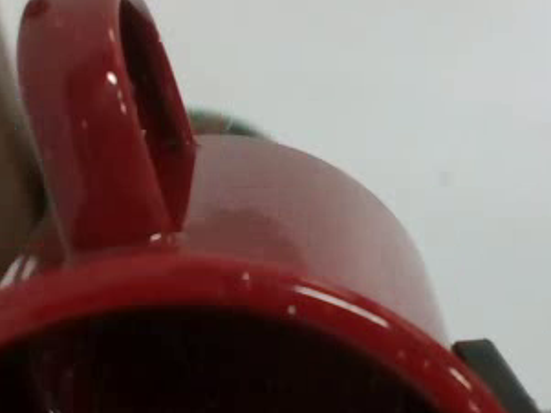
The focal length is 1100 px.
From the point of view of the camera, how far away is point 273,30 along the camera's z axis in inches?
21.05

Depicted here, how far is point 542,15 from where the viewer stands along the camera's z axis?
0.551 m

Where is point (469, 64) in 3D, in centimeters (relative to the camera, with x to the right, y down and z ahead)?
(9.2, -6.7, 53.3)

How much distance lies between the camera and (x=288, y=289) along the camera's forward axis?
12.7 centimetres

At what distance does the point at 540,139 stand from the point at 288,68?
0.399 feet

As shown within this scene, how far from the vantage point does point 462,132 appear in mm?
513

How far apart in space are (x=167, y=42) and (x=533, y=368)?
8.84 inches

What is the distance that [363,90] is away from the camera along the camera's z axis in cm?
52.1

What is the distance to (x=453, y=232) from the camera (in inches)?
19.10

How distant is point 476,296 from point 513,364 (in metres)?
0.033

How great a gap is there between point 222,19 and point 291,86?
0.163 feet

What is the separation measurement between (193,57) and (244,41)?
0.026 meters

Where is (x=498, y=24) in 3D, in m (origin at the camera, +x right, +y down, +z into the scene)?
(0.109, -0.088, 0.547)

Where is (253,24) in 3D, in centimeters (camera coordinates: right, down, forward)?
(-1.0, -8.7, 53.5)

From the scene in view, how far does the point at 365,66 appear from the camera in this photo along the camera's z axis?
528mm

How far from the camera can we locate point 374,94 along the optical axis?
0.520 m

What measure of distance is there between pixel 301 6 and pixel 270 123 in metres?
0.070

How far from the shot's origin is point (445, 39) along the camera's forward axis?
54.0 centimetres
